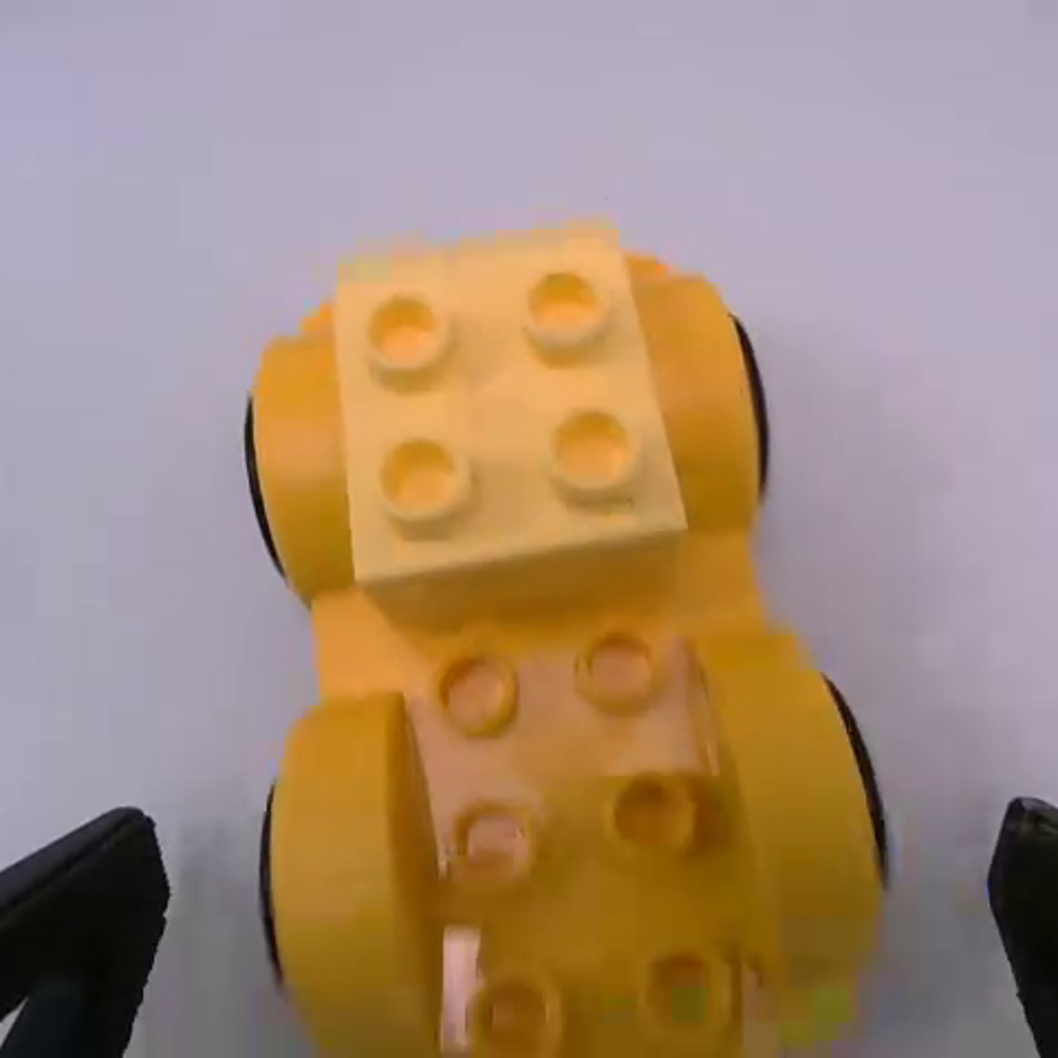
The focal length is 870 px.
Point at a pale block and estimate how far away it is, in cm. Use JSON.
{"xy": [510, 395], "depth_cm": 8.9}
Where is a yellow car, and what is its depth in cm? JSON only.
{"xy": [545, 589], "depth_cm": 9.2}
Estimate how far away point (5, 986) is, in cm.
7.0
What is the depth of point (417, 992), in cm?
7.9
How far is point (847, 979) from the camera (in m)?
0.087
